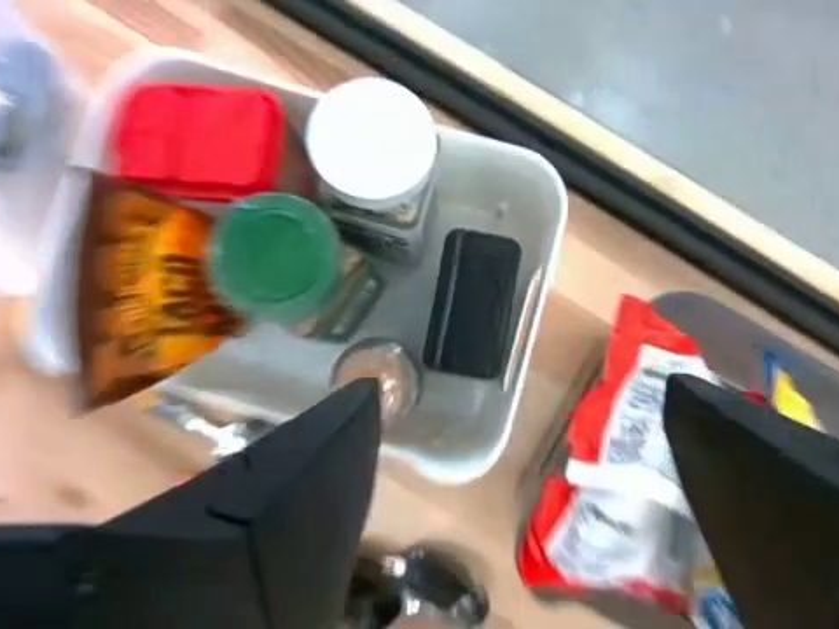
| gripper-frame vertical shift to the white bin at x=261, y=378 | Down 8.2 cm. |
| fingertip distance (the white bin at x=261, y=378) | 22.9 cm. |
